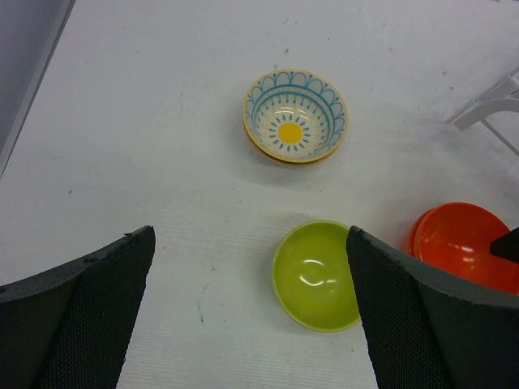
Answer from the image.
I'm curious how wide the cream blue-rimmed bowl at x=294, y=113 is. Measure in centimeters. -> 12.1 centimeters.
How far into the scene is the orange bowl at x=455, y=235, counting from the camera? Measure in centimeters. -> 37.7 centimeters.
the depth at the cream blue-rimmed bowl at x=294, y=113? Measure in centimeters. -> 40.8 centimeters.
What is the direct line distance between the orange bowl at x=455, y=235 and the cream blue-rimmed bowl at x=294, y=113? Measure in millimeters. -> 248 millimeters.
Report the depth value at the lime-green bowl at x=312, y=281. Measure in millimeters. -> 356 millimeters.
